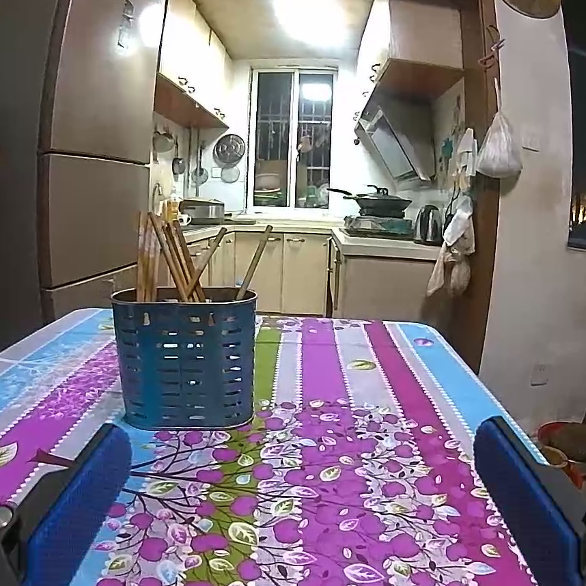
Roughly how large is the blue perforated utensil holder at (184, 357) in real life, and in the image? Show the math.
Real size ≈ 14.5 cm
Edge pixels: (118, 359), (254, 357)
Size in pixels = √((254 − 118)² + (359 − 357)²) = 136 px
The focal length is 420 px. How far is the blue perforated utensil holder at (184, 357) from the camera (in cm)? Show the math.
Distance from the camera = focal length × real size ÷ size in pixels = 420 × 14.5 ÷ 136 = 44.8 cm
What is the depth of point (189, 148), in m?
3.48
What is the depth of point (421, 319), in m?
1.91
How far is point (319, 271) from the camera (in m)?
3.34
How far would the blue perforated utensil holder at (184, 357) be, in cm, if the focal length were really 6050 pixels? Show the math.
Distance from the camera = focal length × real size ÷ size in pixels = 6050 × 14.5 ÷ 136 = 645.0 cm
